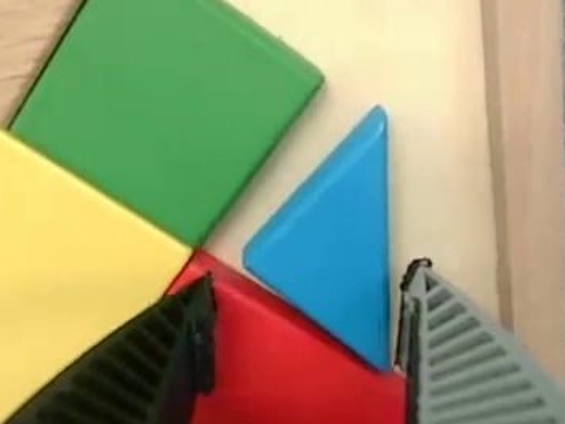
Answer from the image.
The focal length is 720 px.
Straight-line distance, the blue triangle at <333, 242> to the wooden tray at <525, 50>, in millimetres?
41 mm
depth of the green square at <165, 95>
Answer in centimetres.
11 cm
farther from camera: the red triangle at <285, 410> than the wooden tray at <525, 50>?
yes
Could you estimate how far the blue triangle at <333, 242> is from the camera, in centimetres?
12 cm
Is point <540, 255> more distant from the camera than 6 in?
no
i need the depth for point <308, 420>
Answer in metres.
0.13 m
